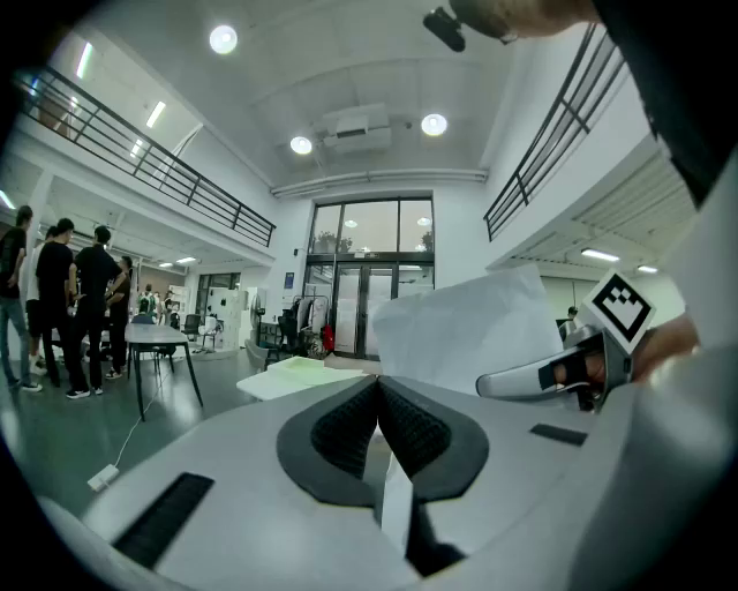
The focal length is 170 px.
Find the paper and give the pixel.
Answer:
[393, 508]

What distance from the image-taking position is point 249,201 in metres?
3.762

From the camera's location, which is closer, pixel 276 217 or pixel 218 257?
pixel 218 257

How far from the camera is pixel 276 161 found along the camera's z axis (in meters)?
4.070

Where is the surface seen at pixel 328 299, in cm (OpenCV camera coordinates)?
(-112.9, 13.2, 418.7)

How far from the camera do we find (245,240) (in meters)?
3.506

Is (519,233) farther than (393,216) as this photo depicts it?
No

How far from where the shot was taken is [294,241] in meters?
4.562

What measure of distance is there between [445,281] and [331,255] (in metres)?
2.958

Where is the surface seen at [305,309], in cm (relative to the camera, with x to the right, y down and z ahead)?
(-161.7, 37.0, 391.0)

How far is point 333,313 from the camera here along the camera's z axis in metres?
4.372

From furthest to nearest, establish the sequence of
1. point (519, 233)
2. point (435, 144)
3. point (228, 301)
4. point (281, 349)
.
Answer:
point (228, 301) > point (435, 144) > point (281, 349) > point (519, 233)

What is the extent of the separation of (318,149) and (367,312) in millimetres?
4461

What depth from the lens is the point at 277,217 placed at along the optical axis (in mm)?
4827

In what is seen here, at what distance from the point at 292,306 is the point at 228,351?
1958 mm

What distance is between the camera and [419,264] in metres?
4.158

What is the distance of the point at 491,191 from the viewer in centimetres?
332.3

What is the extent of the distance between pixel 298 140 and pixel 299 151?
31.1cm
